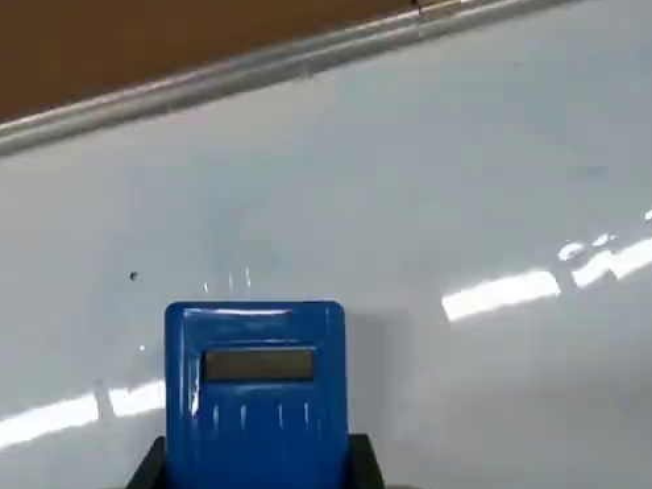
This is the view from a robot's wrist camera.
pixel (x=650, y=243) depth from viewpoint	7.2 in.
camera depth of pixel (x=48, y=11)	9.9 in.
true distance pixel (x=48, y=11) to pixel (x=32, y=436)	8.0 in.
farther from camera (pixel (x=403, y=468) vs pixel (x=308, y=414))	Pixel (x=403, y=468).
